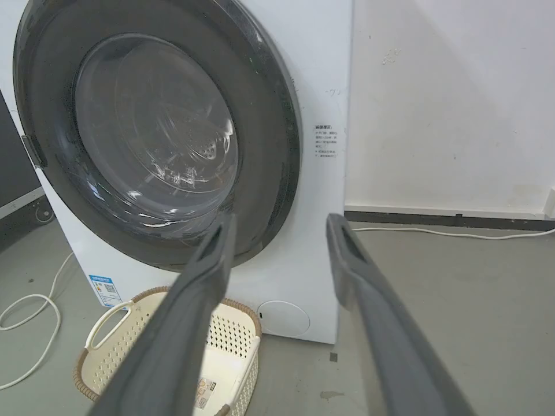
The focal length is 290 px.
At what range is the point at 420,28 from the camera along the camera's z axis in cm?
74.1

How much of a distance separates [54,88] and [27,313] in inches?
27.38

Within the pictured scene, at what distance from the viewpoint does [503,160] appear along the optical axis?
848 mm

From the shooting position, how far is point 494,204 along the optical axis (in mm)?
913

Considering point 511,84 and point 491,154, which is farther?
point 491,154

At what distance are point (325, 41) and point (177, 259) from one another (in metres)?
0.418

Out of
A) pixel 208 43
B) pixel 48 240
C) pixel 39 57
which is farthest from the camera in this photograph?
pixel 48 240

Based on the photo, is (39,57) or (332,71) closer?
(332,71)

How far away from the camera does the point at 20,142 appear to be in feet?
3.482

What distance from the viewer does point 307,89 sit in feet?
1.205

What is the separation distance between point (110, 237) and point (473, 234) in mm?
1048

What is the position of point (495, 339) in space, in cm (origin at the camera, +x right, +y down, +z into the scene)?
(48.1, 29.1, 61.3)

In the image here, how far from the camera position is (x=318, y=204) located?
0.445m

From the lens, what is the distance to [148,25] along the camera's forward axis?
355mm

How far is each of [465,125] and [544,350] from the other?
59.9 cm

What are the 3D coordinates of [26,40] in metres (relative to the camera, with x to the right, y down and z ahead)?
(-0.370, -0.247, 0.392)

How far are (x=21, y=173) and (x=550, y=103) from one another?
1.800m

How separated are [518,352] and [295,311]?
0.485 meters

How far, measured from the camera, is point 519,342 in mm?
599

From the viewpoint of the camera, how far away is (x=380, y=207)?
3.316ft

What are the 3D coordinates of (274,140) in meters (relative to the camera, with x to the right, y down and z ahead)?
(-0.003, -0.087, 0.368)

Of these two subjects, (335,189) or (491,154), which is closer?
(335,189)

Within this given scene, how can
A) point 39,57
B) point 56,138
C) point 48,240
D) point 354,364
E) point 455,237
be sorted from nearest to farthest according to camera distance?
point 39,57
point 56,138
point 354,364
point 455,237
point 48,240
